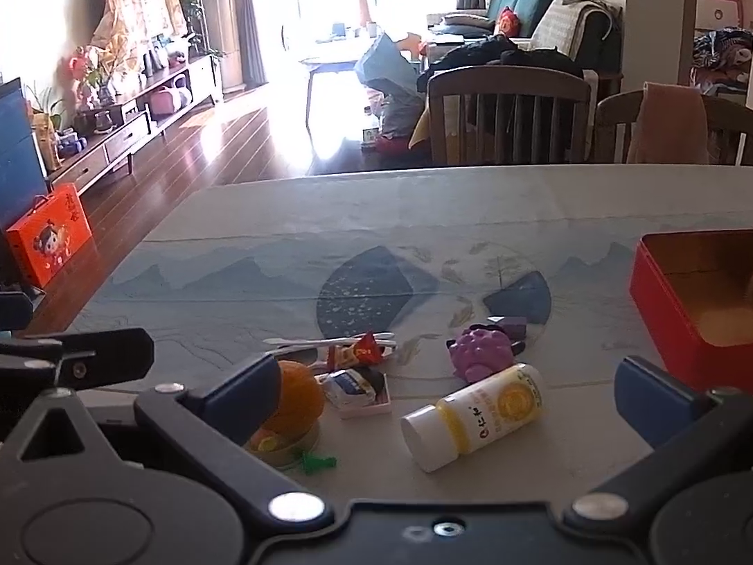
**Identify whichever of the purple toy and the desk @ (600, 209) lies farther from the camera.**
the desk

**Give the true size of the white-and-yellow bottle along its longest axis.**
approximately 10.4cm

**Estimate the true distance between the desk and the white-and-yellow bottle @ (475, 414).**
approximately 42.5cm

**Measure the straight-line distance from the purple toy @ (479, 351) to the open red tin @ (742, 313).**
approximately 30.0cm

